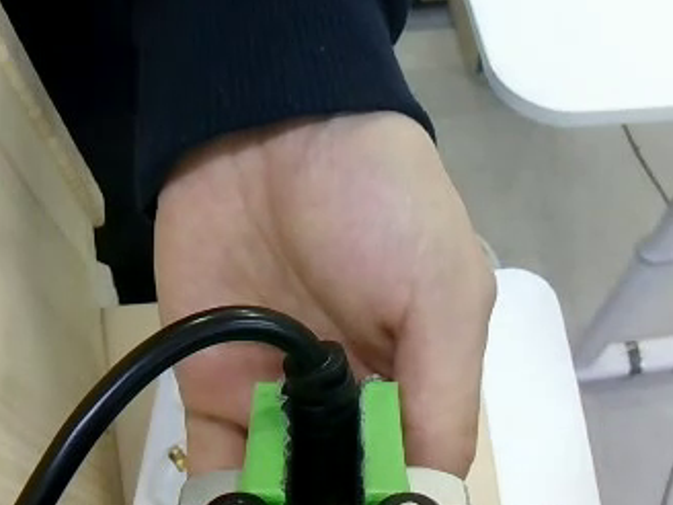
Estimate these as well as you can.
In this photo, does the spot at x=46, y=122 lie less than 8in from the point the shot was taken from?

No

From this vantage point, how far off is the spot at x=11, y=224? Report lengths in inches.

I'd estimate 9.3in.

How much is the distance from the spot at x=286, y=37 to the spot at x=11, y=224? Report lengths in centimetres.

Somewhere around 12.2cm.

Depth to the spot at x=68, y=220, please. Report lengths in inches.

Around 12.1in.

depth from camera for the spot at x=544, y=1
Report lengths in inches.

Looks like 19.3in.

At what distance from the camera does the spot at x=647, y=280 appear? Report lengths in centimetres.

It's about 90.8cm away.

